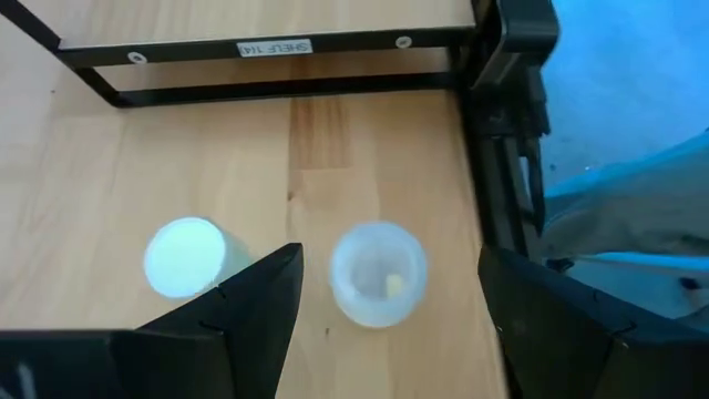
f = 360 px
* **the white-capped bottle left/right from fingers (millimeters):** left: 64
